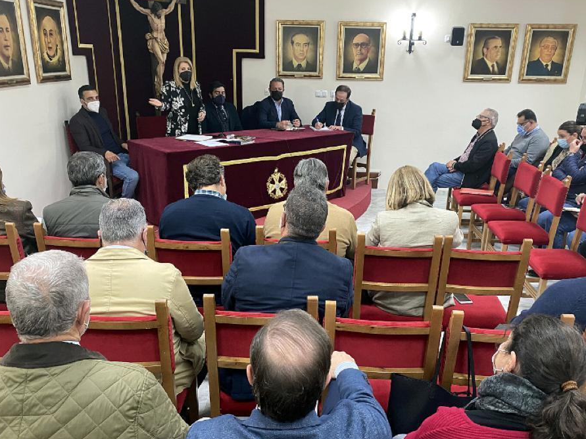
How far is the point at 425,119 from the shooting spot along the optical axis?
22.7ft

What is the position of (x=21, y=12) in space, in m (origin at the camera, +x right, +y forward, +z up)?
(-2.47, 4.34, 1.89)

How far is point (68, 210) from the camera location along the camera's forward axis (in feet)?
9.06

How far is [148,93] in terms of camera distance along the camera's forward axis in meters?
6.74

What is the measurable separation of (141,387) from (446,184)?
196 inches

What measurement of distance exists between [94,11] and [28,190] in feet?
8.13

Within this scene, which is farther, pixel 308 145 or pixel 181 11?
pixel 181 11

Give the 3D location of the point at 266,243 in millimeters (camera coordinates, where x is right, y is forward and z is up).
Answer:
(-141, 2478, -126)

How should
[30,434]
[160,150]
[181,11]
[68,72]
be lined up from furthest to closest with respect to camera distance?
[181,11], [68,72], [160,150], [30,434]

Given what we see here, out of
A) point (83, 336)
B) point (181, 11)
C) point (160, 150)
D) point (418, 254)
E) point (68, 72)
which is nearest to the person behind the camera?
point (83, 336)

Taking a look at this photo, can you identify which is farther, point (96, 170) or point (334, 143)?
point (334, 143)

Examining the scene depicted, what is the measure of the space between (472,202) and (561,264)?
1673 millimetres

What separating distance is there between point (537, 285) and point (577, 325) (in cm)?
308

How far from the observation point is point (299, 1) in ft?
21.5

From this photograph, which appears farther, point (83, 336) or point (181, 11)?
point (181, 11)

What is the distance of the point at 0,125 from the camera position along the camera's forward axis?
4035 mm

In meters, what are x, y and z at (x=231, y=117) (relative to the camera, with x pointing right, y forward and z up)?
(-0.82, 6.31, 1.36)

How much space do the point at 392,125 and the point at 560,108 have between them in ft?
7.73

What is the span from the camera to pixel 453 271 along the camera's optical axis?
7.81 ft

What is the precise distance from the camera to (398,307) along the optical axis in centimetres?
254

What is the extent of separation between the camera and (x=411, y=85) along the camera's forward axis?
677 cm

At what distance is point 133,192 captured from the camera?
17.0 ft

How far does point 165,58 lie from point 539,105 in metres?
5.22
